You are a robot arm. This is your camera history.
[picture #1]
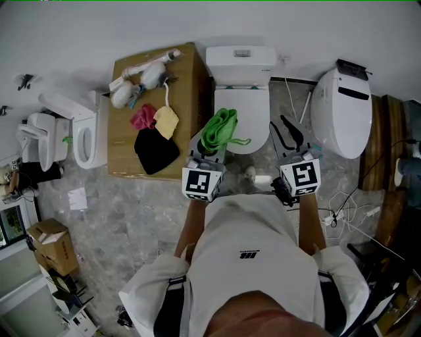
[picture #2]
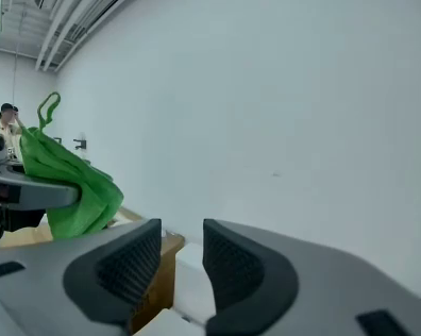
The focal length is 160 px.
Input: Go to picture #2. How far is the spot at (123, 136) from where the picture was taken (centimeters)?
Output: 102.4
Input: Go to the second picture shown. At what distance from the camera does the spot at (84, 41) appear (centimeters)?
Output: 131.8
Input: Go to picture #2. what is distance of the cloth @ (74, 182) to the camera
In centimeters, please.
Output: 14.1
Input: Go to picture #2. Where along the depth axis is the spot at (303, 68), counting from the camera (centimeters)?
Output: 52.3
